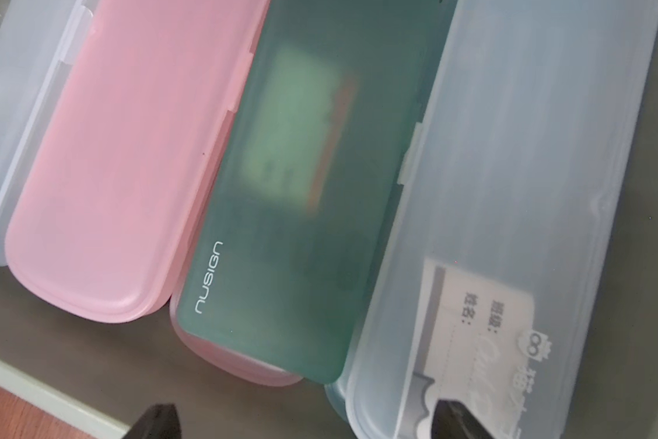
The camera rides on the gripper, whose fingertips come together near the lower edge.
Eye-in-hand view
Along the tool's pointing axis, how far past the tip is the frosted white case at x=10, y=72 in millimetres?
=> 133 mm
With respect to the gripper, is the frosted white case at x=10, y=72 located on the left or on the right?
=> left
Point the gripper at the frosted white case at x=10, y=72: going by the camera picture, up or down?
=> up
